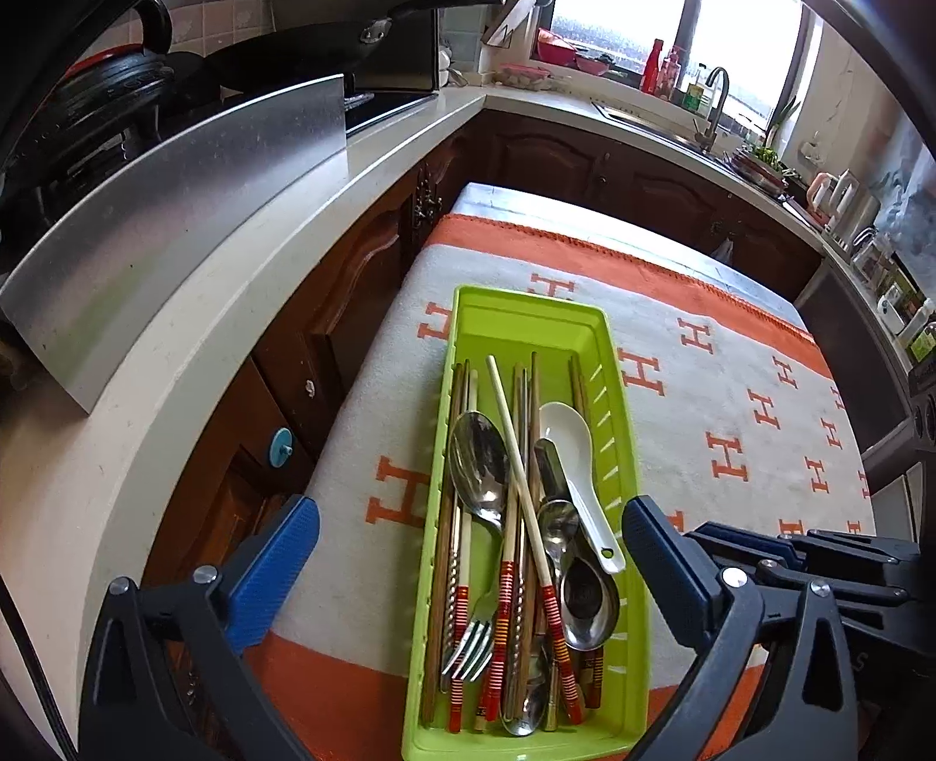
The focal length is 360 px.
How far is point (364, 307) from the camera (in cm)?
42.4
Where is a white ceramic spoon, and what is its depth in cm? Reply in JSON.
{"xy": [563, 426], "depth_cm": 23.8}
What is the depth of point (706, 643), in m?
0.051
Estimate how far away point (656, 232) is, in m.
0.809
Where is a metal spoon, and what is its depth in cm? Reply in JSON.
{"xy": [475, 448], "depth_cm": 20.8}
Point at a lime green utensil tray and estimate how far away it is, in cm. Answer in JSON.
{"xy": [508, 326], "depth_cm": 28.2}
